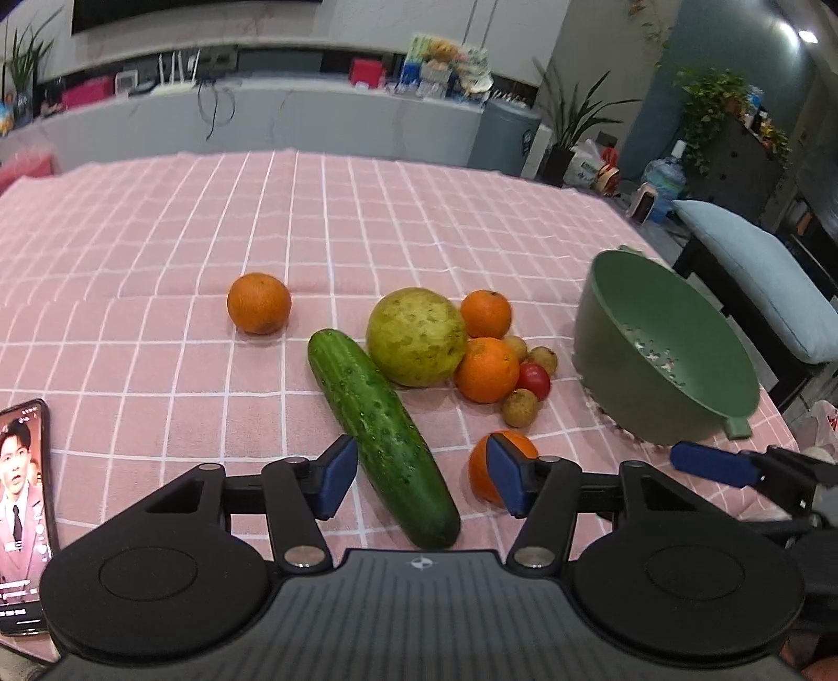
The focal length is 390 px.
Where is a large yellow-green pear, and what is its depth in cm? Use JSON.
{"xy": [416, 337], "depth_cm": 22.9}
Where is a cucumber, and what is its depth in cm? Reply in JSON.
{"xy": [379, 431], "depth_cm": 20.1}
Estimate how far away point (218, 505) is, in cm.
7.4
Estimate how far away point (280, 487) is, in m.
0.084
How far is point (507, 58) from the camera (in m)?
1.543
